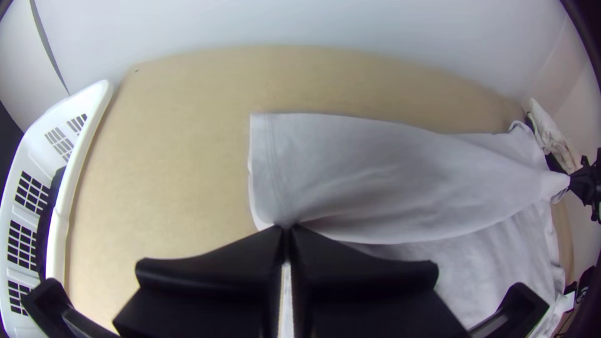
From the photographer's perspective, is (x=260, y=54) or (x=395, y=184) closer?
(x=395, y=184)

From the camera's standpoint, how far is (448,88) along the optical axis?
30.7 centimetres

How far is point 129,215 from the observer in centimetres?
15.6

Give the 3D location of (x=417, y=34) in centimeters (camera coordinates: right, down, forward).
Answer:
(31.8, -33.2, 36.5)

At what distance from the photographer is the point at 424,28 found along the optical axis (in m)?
0.345

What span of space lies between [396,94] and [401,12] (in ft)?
0.861

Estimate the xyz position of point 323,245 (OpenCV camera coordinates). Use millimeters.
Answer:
(13, 25, 72)

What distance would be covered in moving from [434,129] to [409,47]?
31.7 centimetres

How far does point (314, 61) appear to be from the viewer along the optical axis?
11.19 inches

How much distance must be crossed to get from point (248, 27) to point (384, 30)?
29.7cm

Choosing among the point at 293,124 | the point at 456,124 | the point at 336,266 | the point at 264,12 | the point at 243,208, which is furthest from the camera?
the point at 264,12

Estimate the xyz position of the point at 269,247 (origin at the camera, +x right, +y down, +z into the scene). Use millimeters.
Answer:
(-6, 26, 73)

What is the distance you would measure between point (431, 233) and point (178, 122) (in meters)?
0.281

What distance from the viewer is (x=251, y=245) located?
0.244 ft

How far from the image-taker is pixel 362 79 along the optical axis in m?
0.273

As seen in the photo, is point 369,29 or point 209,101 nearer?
point 209,101

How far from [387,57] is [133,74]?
0.442 m

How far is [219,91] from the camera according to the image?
0.237 meters

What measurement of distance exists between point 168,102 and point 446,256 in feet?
1.144

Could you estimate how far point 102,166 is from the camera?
0.177 metres

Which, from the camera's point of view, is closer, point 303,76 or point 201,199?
point 201,199

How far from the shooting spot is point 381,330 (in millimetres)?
30

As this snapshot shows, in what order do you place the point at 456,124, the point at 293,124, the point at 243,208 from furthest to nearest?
the point at 456,124 → the point at 293,124 → the point at 243,208
